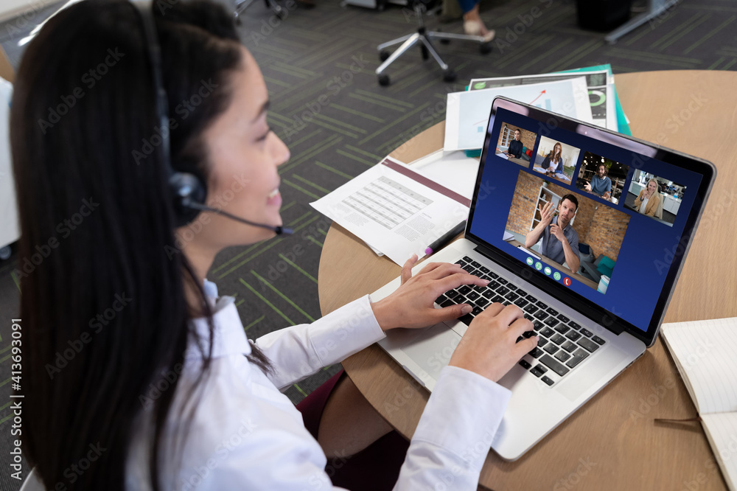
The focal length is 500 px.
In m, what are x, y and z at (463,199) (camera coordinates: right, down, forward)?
(0.20, -0.10, 1.07)

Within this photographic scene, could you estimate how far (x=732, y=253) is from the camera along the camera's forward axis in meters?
0.85

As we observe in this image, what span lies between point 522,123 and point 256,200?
0.45 metres

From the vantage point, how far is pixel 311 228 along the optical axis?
7.47 ft

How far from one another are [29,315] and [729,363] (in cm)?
89

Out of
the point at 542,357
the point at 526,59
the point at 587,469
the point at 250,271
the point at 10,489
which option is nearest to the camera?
the point at 587,469

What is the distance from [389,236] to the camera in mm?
1010

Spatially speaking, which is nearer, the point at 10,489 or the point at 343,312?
the point at 343,312

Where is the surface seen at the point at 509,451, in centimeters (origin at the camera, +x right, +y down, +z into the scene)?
(18, 26, 64)

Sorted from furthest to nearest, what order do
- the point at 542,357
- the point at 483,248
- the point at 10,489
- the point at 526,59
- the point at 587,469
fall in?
the point at 526,59 > the point at 10,489 > the point at 483,248 > the point at 542,357 > the point at 587,469

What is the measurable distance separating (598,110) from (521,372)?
0.74 metres

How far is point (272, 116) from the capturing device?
309 cm

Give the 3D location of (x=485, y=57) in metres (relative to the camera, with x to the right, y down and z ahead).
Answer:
(0.73, -1.18, 3.14)

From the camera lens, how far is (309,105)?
3152 mm

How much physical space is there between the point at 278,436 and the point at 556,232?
516 millimetres

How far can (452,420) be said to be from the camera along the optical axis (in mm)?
655

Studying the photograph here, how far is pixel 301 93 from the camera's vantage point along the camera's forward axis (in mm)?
3285

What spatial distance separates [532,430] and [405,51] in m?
3.21

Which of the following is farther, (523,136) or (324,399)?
(324,399)

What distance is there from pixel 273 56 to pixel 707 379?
3769mm

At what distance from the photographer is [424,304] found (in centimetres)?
82

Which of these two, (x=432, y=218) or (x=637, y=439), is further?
(x=432, y=218)

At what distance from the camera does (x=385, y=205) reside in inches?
42.7
